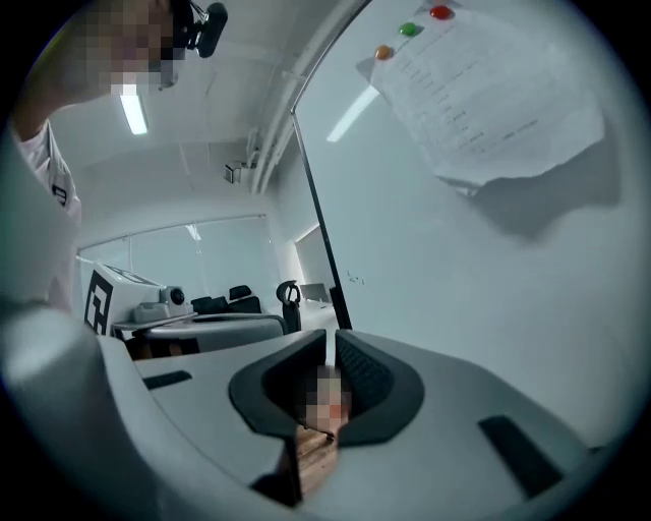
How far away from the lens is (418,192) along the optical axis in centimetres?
17.2

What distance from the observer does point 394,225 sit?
21.3 centimetres

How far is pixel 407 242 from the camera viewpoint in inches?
7.92

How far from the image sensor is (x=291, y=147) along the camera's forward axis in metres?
1.996

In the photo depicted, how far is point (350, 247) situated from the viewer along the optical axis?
301 mm

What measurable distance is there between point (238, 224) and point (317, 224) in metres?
1.431

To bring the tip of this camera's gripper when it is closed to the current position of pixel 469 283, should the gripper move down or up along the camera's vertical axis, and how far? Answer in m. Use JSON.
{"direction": "up", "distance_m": 0.021}

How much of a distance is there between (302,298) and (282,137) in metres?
2.338

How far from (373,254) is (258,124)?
2.963 meters

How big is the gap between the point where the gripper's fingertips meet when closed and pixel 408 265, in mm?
163

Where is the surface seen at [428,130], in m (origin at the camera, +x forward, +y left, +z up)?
(0.130, -0.117, 0.146)

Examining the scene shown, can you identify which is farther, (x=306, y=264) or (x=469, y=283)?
(x=306, y=264)

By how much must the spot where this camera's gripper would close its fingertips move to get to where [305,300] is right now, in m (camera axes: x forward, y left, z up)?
(2.310, 0.358, -0.666)

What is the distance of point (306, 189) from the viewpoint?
6.222 ft

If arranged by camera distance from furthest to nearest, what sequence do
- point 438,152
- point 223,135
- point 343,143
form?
point 223,135
point 343,143
point 438,152

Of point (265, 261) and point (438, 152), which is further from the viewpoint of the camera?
point (265, 261)

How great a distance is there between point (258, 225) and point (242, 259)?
65.9 cm

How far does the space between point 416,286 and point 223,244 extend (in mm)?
2658

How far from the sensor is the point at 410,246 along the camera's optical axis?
19.9cm

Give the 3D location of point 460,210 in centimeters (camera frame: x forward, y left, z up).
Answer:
(13.6, -14.6, 5.1)

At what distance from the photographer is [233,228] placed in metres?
2.275

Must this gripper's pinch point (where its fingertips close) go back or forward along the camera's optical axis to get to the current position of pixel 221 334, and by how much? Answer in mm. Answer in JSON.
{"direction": "back", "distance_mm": 18}

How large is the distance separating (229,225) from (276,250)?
2.934ft

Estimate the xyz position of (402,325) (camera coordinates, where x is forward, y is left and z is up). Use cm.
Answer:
(23.0, -12.3, -11.5)

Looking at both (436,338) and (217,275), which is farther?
(217,275)

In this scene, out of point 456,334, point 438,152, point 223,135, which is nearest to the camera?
point 438,152

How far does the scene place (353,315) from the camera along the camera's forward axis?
334mm
